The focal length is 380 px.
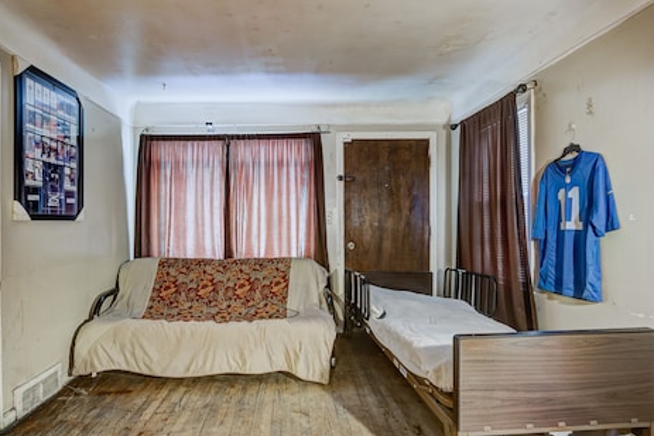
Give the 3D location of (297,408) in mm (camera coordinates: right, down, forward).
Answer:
(-207, 1260, 2519)

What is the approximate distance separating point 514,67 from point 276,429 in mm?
3021

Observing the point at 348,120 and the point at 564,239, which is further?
the point at 348,120

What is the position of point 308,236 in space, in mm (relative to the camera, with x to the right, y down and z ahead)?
(-208, 190, 3962)

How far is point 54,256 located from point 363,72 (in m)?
2.74

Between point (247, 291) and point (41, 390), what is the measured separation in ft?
5.41

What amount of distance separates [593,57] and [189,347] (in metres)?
3.21

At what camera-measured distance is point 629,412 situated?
185 centimetres

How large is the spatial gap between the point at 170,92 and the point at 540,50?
303cm

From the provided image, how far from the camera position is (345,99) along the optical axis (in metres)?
3.92

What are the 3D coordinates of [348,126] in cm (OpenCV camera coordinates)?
(20, -96, 410)

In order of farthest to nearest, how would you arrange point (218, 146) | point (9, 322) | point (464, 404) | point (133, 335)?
point (218, 146), point (133, 335), point (9, 322), point (464, 404)

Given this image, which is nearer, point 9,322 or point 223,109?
point 9,322

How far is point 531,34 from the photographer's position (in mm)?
2661

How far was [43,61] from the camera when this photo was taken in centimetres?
245

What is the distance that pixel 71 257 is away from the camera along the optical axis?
275 cm

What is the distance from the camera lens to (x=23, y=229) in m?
2.24

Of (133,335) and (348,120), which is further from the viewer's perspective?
(348,120)

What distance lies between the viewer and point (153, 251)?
3.80 m

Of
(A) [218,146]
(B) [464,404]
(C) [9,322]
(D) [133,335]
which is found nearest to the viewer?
(B) [464,404]

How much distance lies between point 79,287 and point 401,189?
3111 mm

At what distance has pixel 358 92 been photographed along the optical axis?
3707 mm

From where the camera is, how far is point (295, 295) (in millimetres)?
3429
